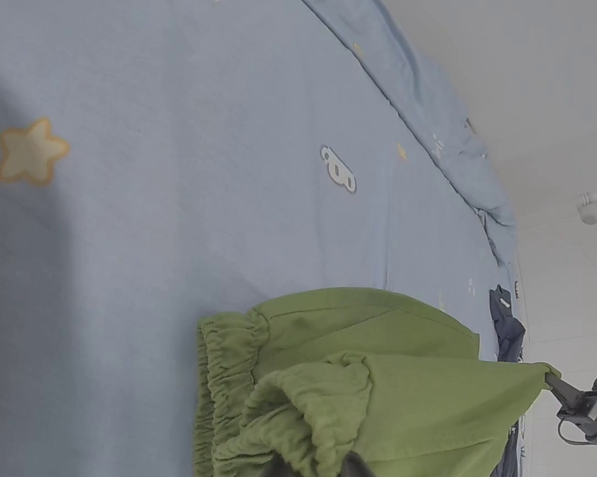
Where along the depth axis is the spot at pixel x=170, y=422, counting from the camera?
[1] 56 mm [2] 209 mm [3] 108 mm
3
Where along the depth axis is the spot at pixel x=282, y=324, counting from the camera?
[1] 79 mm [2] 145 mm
2
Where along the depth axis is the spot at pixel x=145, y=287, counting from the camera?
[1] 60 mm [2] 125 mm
2
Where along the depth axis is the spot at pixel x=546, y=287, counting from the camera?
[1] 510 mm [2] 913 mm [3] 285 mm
2
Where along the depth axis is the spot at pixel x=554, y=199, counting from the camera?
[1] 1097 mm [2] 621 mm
1
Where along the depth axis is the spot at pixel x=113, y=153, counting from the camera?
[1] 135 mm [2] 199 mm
1
